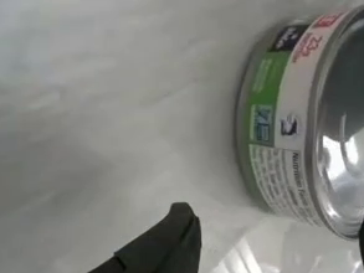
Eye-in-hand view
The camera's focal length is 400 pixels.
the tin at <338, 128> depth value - 12.9 cm
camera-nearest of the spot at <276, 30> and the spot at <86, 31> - The spot at <86, 31>
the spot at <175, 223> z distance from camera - 9.2 cm
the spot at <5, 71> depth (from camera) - 10.1 cm
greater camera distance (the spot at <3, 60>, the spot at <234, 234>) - The spot at <234, 234>
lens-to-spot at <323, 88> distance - 12.1 cm
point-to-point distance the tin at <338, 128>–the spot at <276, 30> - 4.7 cm
